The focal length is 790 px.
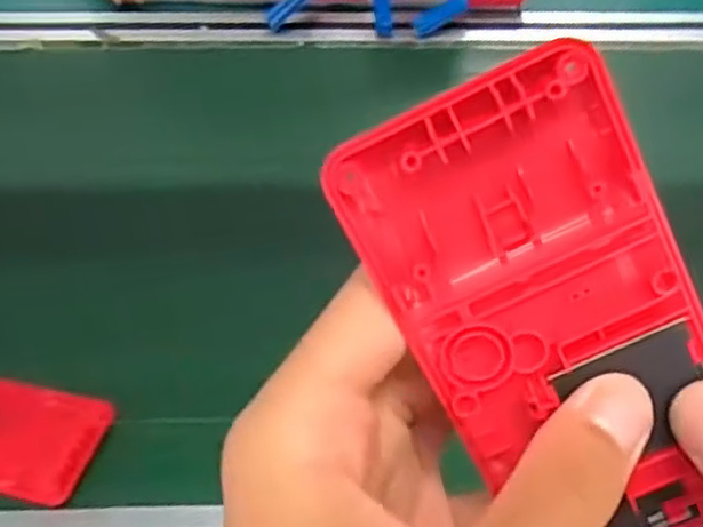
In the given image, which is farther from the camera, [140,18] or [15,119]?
[15,119]

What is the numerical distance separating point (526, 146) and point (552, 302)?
0.113 ft

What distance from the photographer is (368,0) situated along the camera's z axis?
27.76 inches

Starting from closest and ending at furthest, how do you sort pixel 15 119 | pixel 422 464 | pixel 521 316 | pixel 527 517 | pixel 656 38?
pixel 527 517 < pixel 521 316 < pixel 422 464 < pixel 656 38 < pixel 15 119

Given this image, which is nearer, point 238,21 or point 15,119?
point 238,21

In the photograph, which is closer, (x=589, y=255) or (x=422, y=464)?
(x=589, y=255)

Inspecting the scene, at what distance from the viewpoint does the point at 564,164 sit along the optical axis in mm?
165

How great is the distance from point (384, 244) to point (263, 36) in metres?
0.565

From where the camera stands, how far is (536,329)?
17.2 centimetres

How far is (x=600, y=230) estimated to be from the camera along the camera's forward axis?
16.5 cm

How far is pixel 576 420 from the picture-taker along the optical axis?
0.165 m

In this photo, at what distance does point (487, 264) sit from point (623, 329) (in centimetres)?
3.4

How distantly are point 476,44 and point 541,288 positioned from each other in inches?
22.55

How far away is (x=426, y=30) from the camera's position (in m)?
0.676

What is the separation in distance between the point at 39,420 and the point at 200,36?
370mm

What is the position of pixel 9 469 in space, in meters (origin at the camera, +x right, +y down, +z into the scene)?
(-0.181, 0.111, 0.452)

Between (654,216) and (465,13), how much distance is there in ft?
1.825

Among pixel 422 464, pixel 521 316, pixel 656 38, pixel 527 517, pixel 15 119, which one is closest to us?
pixel 527 517

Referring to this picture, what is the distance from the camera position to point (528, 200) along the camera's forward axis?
16.7 cm

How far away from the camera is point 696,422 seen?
6.58 inches

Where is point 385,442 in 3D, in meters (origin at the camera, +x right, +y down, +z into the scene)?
(0.008, 0.043, 0.189)

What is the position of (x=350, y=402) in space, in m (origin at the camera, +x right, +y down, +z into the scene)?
(0.000, 0.029, 0.165)

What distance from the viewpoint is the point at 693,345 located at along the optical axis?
0.169m
